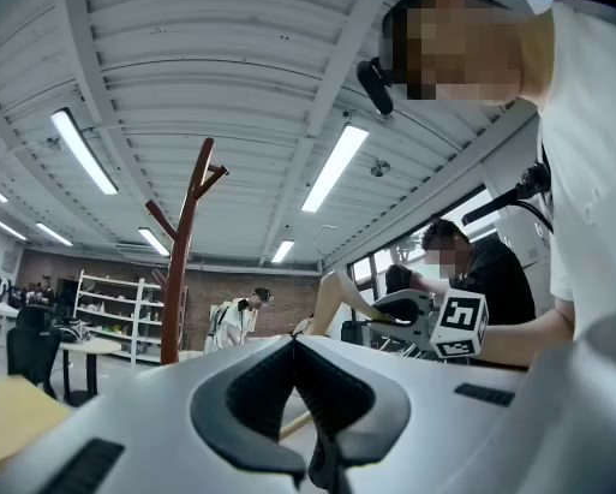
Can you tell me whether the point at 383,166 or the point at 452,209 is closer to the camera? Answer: point at 383,166
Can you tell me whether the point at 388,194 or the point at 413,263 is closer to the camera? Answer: point at 388,194
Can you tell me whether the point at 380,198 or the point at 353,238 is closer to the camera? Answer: point at 380,198
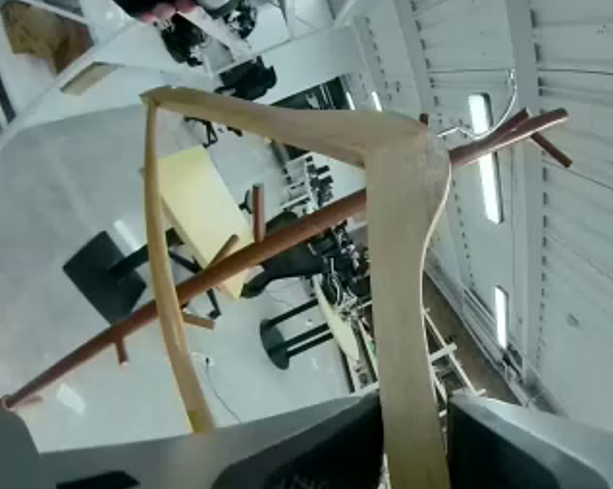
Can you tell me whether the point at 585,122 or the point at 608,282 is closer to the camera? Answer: point at 585,122
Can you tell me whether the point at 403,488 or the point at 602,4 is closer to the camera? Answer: point at 403,488
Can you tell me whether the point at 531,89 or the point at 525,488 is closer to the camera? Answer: point at 525,488
